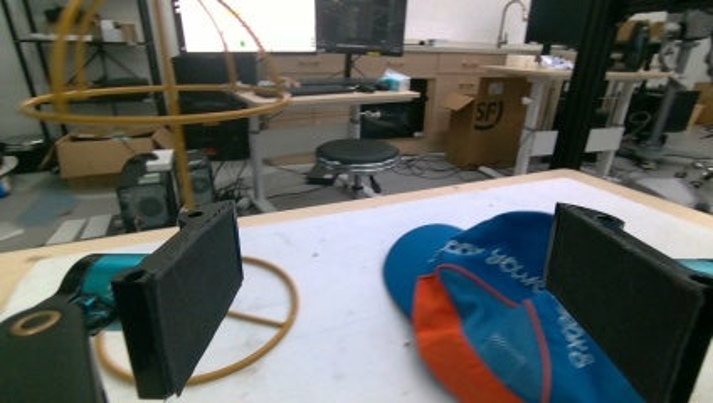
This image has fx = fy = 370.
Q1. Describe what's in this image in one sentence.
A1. A black-fingered gripper is over a white tabletop with a blue and orange cap and a tan wire-like stand on it, with a cluttered lab with desks, monitors, a stool and cardboard boxes behind.

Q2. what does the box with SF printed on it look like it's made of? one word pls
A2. Cardboard

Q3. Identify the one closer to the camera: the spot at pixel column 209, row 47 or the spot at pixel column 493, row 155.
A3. spot at pixel column 209, row 47

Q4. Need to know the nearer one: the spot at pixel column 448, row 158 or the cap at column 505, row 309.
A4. cap at column 505, row 309

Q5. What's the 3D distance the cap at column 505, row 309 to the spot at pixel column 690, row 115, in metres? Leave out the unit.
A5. 5.05

